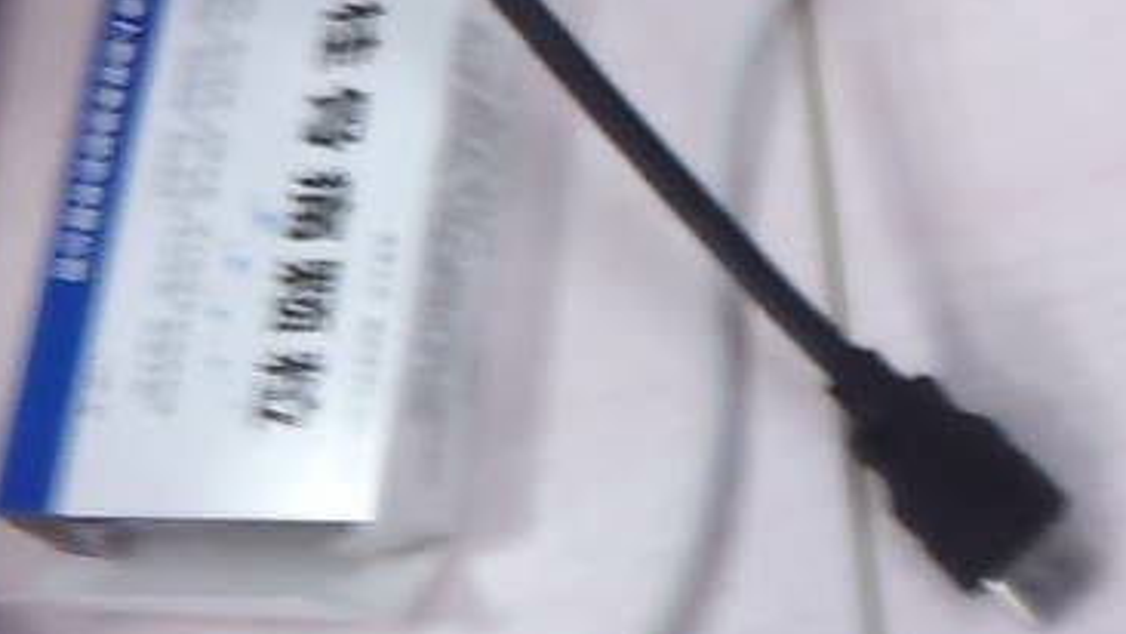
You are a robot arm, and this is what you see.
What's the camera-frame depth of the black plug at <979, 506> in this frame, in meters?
0.196m
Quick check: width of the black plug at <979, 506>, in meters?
0.019m
